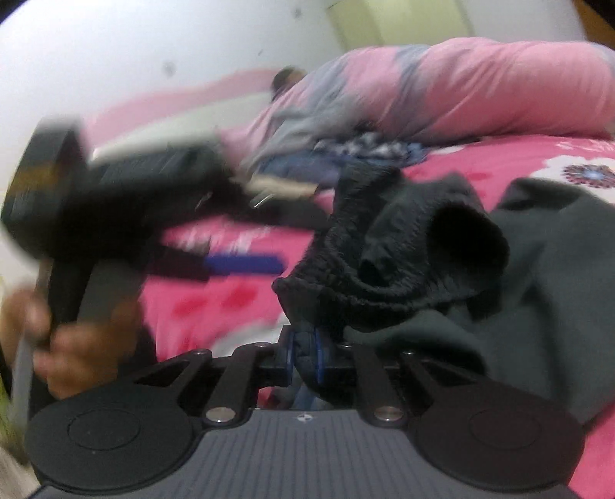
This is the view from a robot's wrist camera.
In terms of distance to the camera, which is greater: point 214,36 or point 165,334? Point 214,36
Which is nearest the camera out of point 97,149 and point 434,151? Point 434,151
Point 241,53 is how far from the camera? 122.3 cm
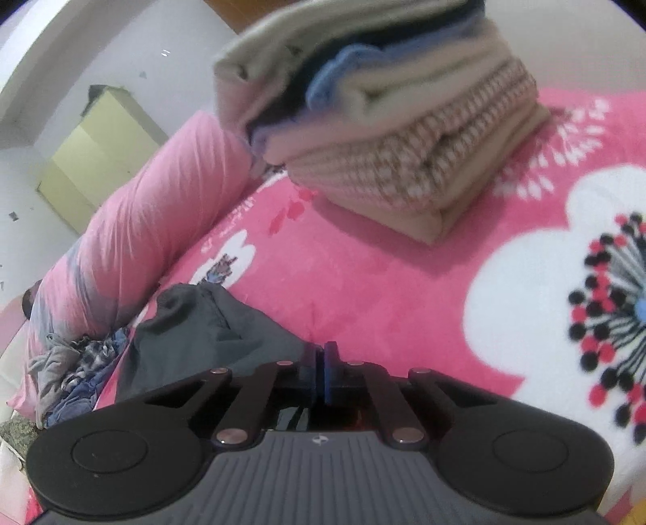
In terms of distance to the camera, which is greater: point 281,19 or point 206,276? Point 206,276
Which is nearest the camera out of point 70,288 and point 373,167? Point 373,167
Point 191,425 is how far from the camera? 6.0 cm
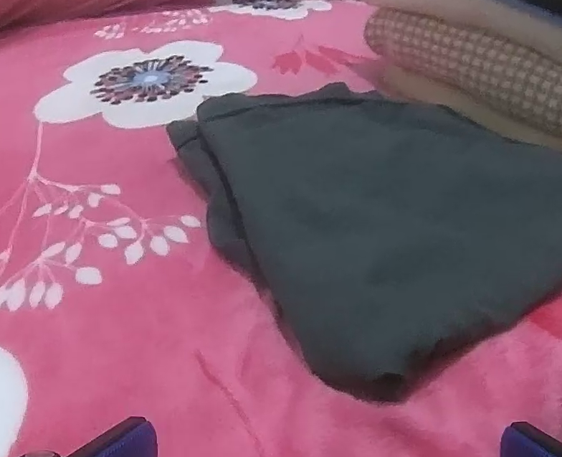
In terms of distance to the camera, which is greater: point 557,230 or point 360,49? Point 360,49
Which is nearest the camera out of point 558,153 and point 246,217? Point 246,217
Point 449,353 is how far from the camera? 23.4 cm
